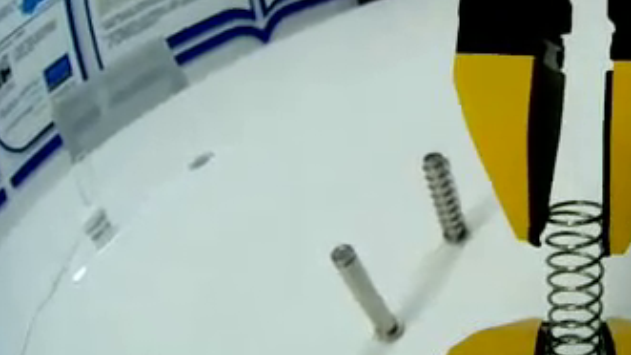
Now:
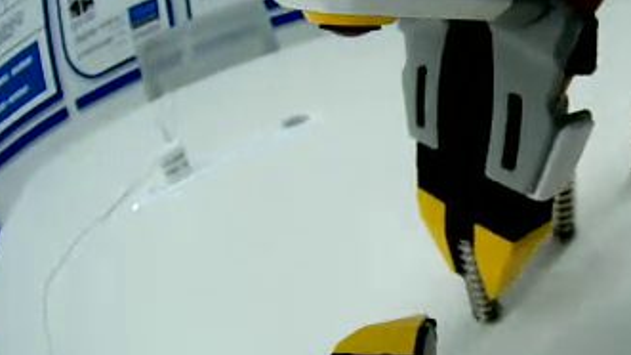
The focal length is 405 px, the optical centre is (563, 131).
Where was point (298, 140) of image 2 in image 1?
[208, 179]
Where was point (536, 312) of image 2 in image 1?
[435, 322]
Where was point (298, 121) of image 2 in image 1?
[204, 160]
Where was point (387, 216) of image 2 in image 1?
[289, 245]
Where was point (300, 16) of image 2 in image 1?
[207, 47]
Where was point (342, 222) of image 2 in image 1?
[249, 258]
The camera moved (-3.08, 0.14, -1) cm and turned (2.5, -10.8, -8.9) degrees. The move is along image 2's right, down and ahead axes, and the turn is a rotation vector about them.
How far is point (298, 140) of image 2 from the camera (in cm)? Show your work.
In image 1: (208, 179)
Lens distortion: too large to triangulate
Estimated depth ~ 37.7 cm
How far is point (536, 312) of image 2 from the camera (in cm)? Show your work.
In image 1: (435, 322)
Lens distortion: too large to triangulate
Estimated depth ~ 19.8 cm
